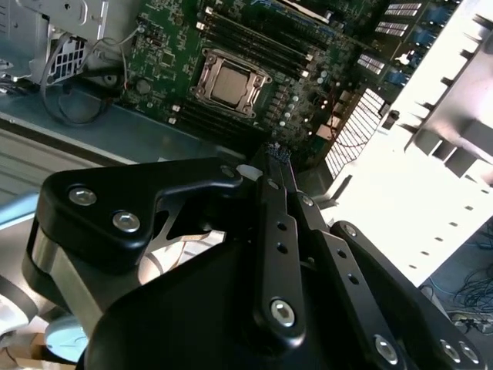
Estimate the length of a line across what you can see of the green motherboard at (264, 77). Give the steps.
Physical span ~ 31.8 cm
Edges: (129, 77), (357, 77)
Apparent span = 357 - 129 = 228 px
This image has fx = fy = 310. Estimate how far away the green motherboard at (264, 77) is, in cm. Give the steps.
Depth = focal length * physical span / apparent span = 310 * 31.8 / 228 = 43.2 cm
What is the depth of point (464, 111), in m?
0.449
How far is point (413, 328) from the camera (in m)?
0.084
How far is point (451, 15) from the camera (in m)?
0.254
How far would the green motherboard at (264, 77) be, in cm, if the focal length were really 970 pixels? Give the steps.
Depth = focal length * physical span / apparent span = 970 * 31.8 / 228 = 135.3 cm
